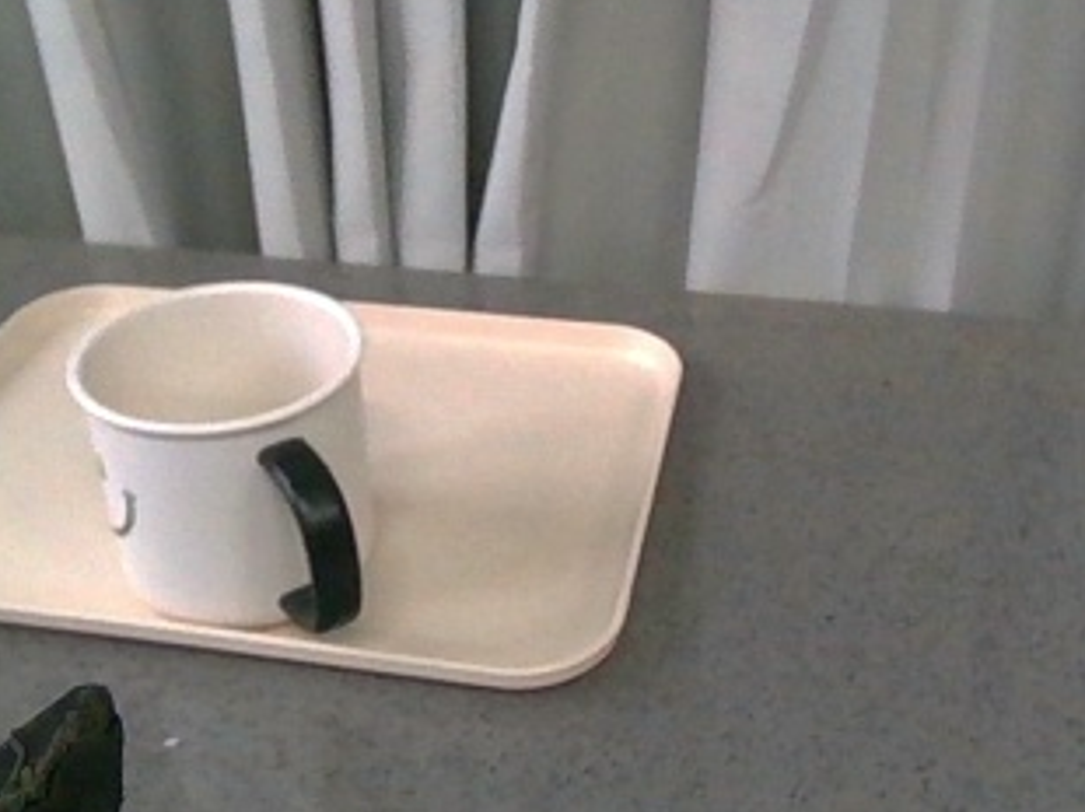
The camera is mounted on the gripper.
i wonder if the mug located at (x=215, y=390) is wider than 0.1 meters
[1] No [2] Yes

[1] No

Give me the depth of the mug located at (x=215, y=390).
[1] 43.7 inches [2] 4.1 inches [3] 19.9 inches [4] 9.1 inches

[3] 19.9 inches

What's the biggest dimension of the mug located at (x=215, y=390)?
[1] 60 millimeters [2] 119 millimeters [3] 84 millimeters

[2] 119 millimeters

